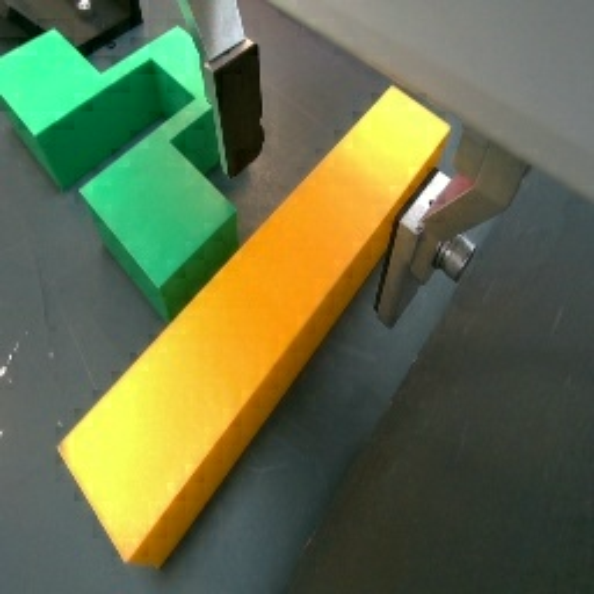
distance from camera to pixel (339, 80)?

261 mm

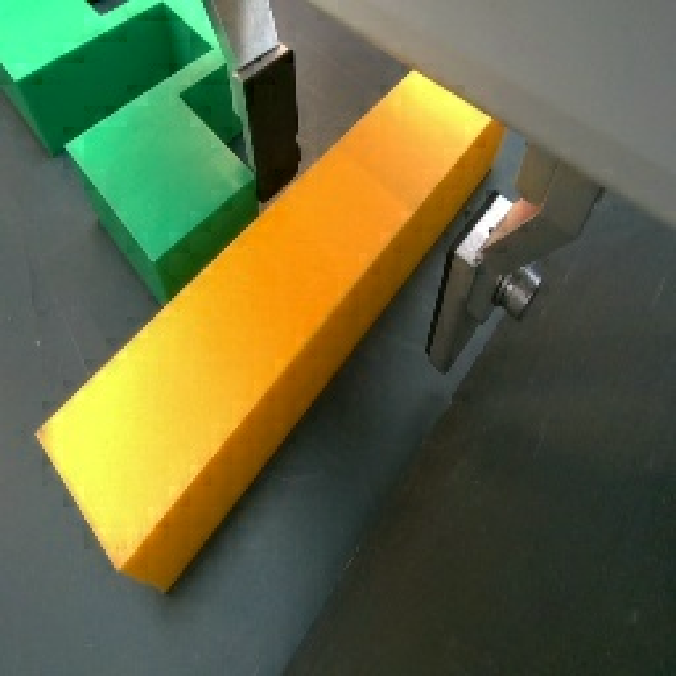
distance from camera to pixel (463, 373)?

159 mm

